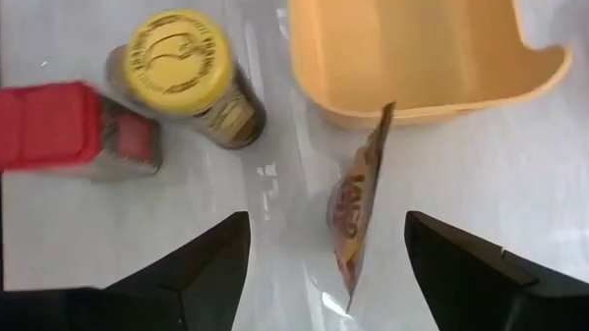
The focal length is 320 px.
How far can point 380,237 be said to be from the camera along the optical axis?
0.23 m

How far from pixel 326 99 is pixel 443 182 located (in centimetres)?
10.6

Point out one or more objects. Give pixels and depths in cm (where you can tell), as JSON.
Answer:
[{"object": "flat brownish packet", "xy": [357, 208]}, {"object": "yellow bin", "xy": [412, 51], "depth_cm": 24.4}, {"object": "red tin", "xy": [60, 125], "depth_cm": 17.6}, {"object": "yellow-lidded jar", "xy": [186, 72], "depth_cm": 14.5}]

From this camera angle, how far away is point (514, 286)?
5.8 cm

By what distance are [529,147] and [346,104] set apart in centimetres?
13.8

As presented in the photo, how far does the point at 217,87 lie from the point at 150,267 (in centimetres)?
9.9

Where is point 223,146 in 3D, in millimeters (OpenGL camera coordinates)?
(-53, 14, -242)

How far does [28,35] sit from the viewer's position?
28.3cm

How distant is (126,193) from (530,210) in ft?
1.00

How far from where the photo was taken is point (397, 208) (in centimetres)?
23.3

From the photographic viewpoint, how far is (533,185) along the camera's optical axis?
0.23 m

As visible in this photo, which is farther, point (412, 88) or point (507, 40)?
point (412, 88)

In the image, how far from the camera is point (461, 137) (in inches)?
9.29

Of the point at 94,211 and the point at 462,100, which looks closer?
the point at 462,100

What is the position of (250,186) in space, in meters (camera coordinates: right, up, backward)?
(-0.034, -0.016, -0.246)

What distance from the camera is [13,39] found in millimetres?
284

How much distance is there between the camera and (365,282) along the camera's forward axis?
0.749ft

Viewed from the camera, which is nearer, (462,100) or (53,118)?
(53,118)
